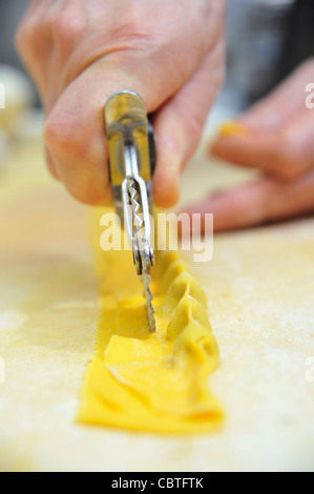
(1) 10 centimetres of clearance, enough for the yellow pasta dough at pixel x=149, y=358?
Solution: yes
